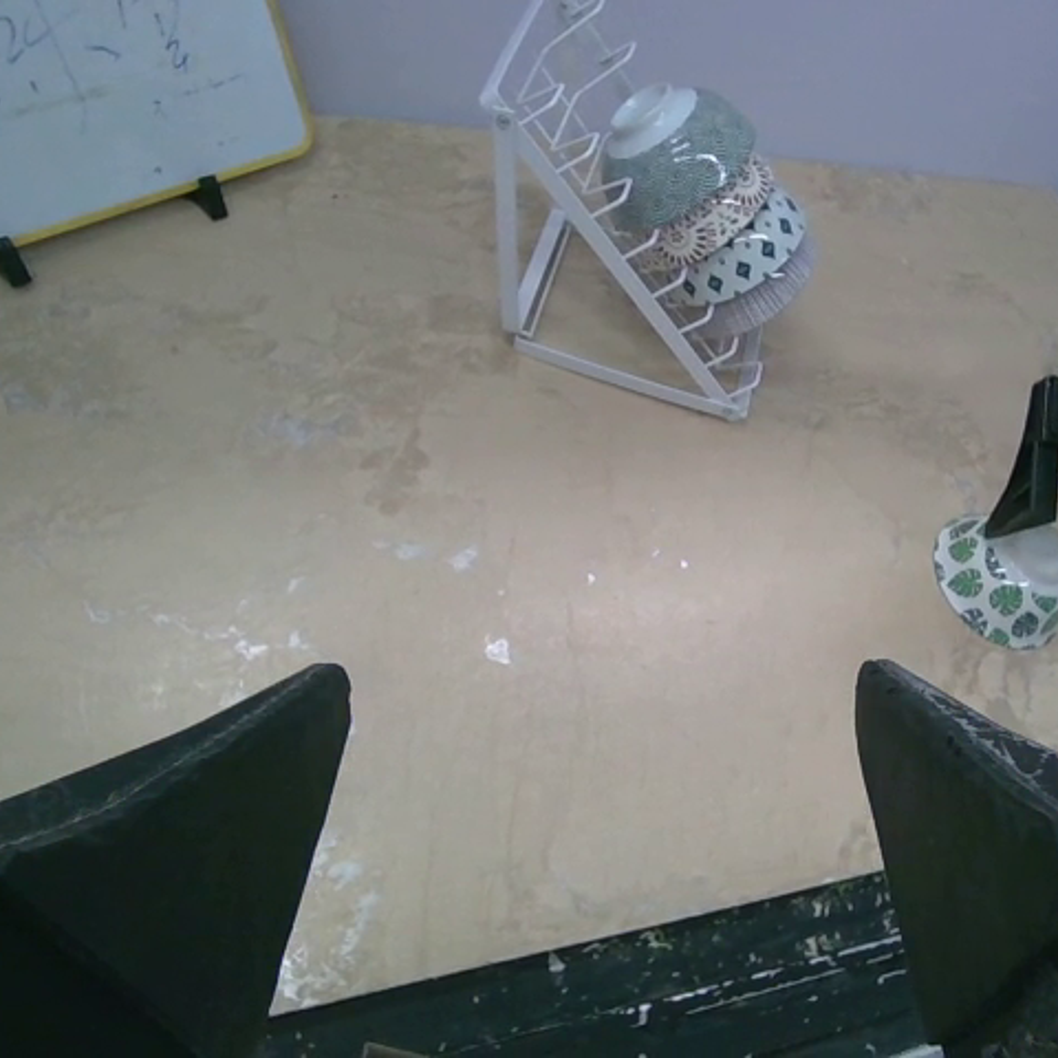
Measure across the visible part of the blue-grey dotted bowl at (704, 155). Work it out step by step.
Actual span ≈ 10.0 cm
Edge pixels: (629, 197), (744, 115)
Span in the image = √((744 - 629)² + (197 - 115)²) = 141 px
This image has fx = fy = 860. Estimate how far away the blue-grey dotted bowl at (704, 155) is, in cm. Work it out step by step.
Distance = focal length × actual span / span in the image = 860 × 10.0 / 141 = 61.0 cm
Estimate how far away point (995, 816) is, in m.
0.090
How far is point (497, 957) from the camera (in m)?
0.466
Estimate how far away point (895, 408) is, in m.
0.771
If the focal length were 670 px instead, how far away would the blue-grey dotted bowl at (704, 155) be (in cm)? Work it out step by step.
Distance = focal length × actual span / span in the image = 670 × 10.0 / 141 = 47.5 cm
